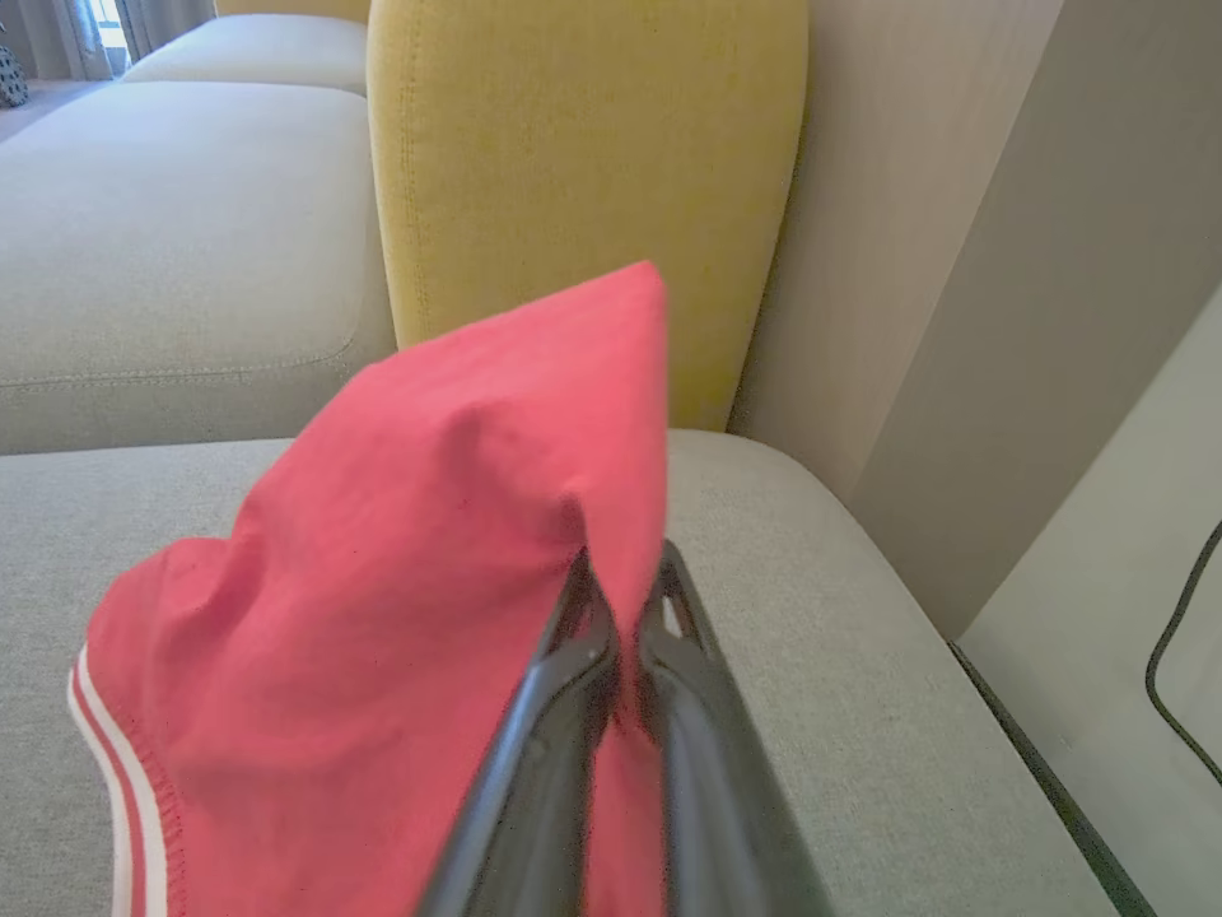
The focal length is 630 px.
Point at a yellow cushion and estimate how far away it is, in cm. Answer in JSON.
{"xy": [587, 122], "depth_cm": 40.3}
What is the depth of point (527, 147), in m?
0.405
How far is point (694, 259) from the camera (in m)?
0.485
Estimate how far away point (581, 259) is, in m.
0.460
